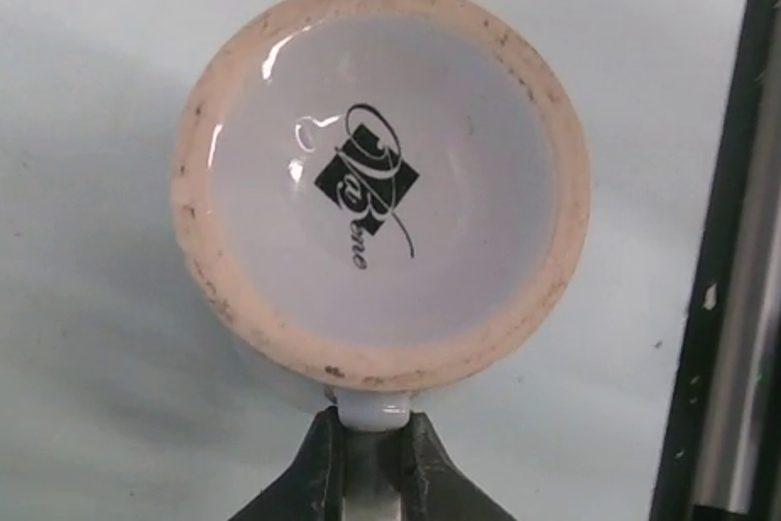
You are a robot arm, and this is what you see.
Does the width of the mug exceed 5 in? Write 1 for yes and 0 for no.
0

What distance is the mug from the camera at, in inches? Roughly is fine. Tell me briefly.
In camera coordinates, the mug has a depth of 4 in.

